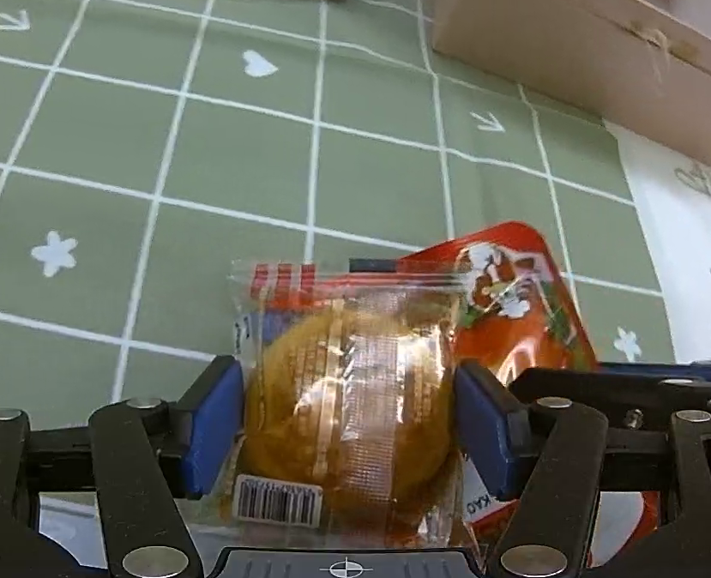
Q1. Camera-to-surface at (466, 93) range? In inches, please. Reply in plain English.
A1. Looks like 10.5 inches.

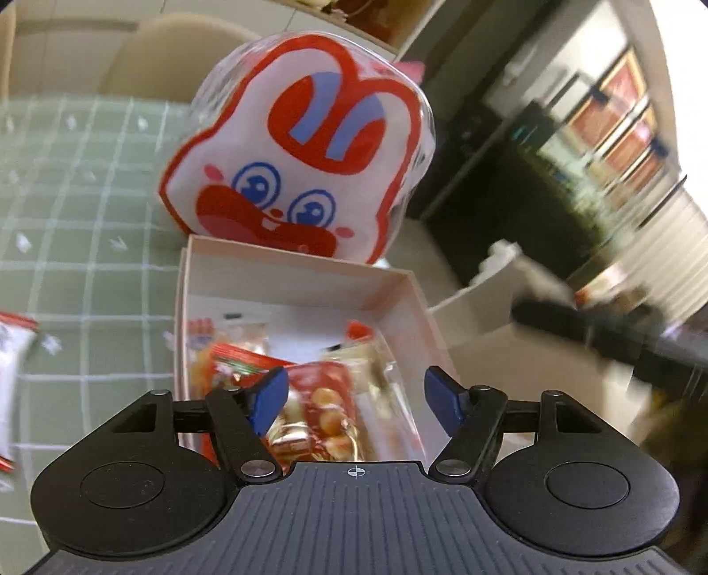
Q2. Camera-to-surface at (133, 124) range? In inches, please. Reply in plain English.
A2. Looks like 11.4 inches.

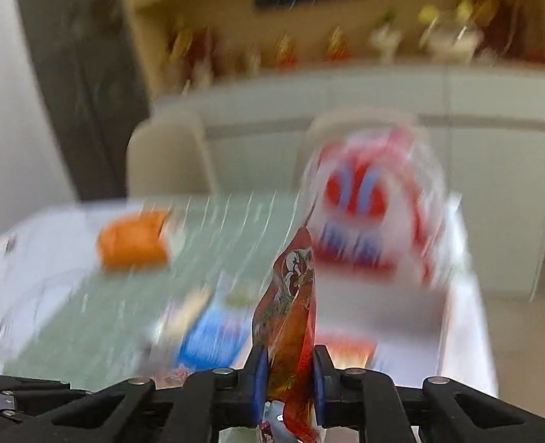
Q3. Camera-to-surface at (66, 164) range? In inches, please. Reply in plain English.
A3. Looks like 81.9 inches.

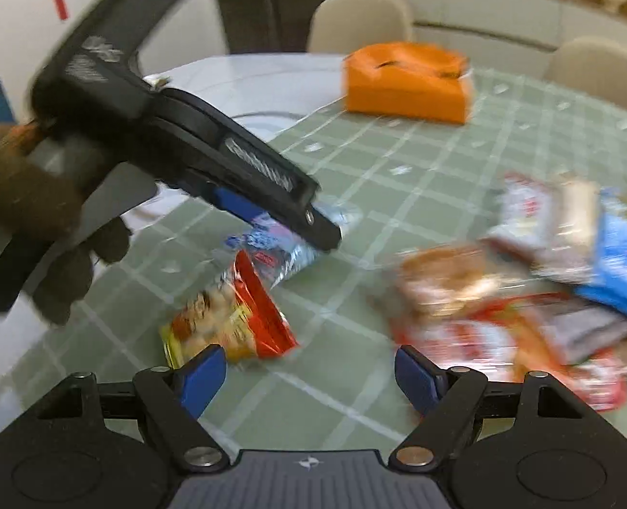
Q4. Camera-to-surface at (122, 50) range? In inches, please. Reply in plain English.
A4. Looks like 4.7 inches.

